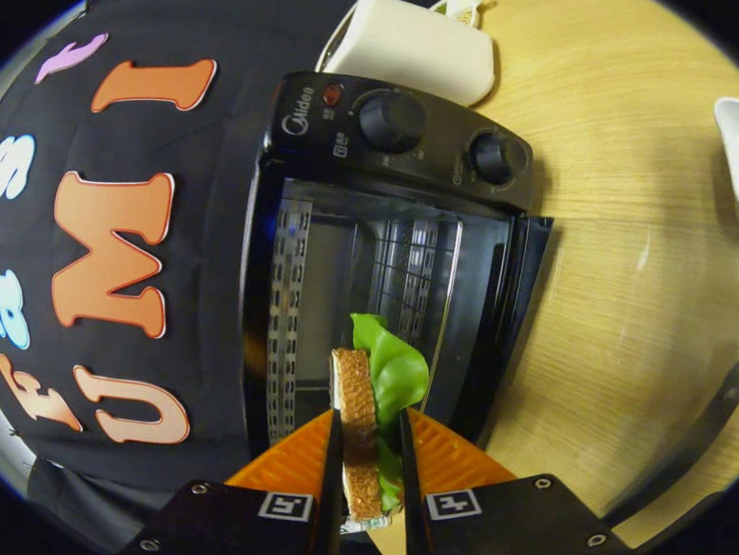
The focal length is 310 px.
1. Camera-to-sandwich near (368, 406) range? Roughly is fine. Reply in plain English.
Maybe 13 cm.
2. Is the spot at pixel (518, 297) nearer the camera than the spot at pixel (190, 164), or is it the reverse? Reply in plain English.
Pretty sure it's the spot at pixel (518, 297).
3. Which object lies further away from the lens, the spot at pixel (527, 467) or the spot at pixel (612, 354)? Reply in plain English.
The spot at pixel (527, 467) is deeper.
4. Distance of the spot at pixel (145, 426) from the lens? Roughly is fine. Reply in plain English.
It's 58 cm away.
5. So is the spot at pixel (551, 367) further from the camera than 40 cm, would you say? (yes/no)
no
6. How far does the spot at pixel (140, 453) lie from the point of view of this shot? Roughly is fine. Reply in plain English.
It's roughly 58 cm from the lens.
